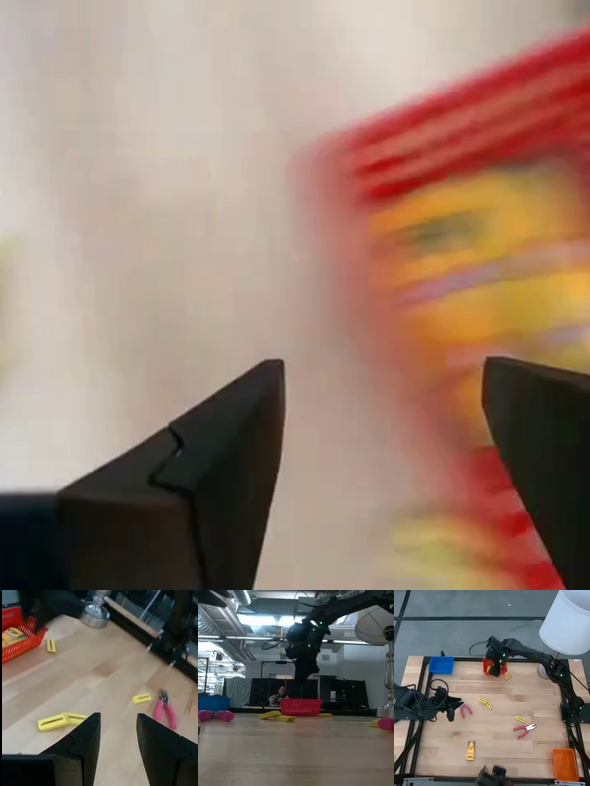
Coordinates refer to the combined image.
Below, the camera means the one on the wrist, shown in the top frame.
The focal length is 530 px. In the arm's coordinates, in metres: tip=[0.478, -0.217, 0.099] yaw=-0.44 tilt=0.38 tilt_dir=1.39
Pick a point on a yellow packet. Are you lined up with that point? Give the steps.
Yellow packet: pixel (540, 285)
Spot straight below the gripper: (396, 340)
Offset right in the image ~ 0.052 m
Offset up in the image ~ 0.021 m
Image right, in the arm's axes = (cos(yaw), sin(yaw)) = (cos(-0.44), sin(-0.44)) = (0.905, -0.426)
Image up, in the arm's axes = (-sin(yaw), cos(yaw)) = (0.426, 0.905)
Move = offset right * image right + offset up * image up = 0.052 * (0.905, -0.426) + 0.021 * (0.426, 0.905) = (0.056, -0.003) m
Target = tip + move = (0.478, -0.217) + (0.056, -0.003) = (0.534, -0.220) m
Distance to move = sqrt(0.056**2 + (-0.003)**2) = 0.056 m
Lined up (within 0.02 m)? 0.056 >= 0.02, so no
